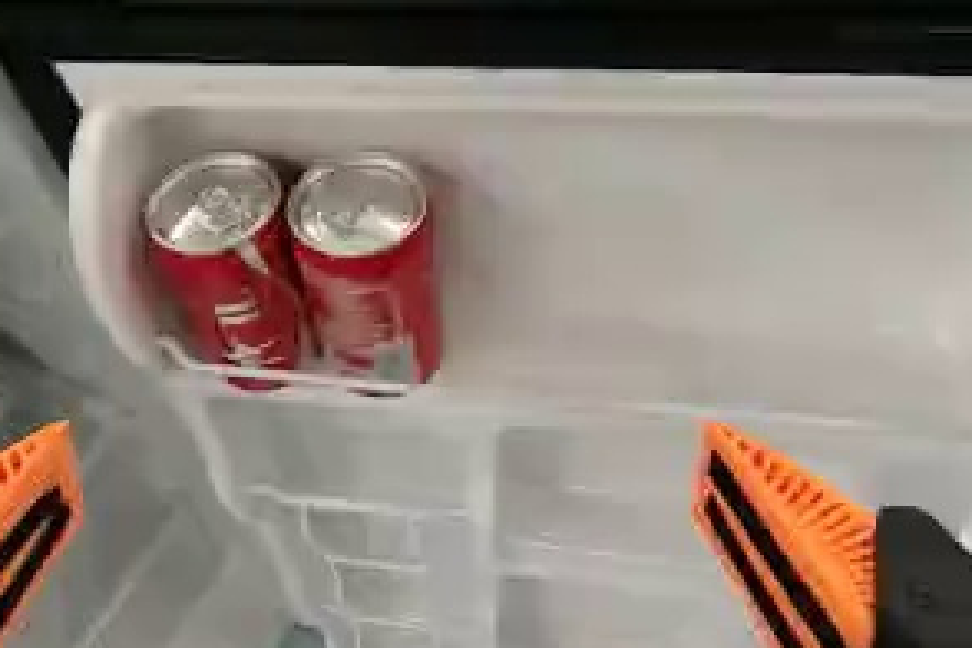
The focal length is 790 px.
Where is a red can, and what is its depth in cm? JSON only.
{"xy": [219, 236], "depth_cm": 29.9}
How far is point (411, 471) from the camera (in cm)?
41.5
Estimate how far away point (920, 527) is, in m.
0.129
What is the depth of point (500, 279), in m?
0.349
